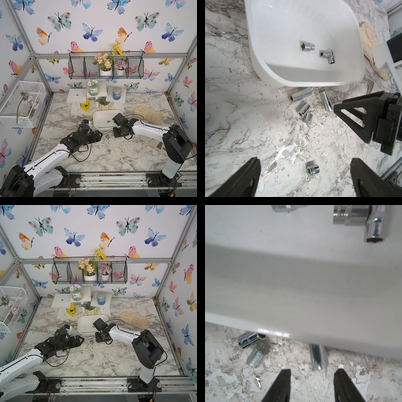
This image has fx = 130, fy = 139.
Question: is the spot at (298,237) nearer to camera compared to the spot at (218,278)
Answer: Yep

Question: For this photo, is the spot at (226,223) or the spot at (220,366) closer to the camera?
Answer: The spot at (226,223)

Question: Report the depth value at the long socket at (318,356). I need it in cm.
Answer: About 13.1 cm

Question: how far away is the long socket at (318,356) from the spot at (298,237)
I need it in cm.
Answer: About 10.9 cm

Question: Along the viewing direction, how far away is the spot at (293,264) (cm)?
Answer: About 12.3 cm

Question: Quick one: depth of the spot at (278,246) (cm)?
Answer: About 12.4 cm

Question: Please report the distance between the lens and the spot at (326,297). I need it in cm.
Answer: About 11.8 cm

